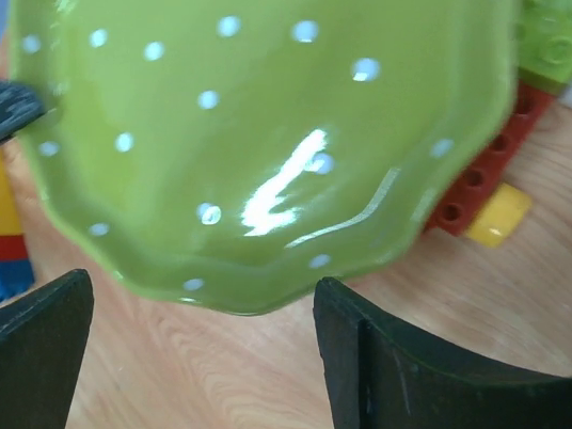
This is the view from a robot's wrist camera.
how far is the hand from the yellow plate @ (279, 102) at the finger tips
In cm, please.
Around 6.9 cm to the yellow plate @ (279, 102).
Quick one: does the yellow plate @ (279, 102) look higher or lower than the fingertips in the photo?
The yellow plate @ (279, 102) is higher in the photo.
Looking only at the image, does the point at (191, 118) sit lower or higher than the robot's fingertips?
The point at (191, 118) is higher in the image.
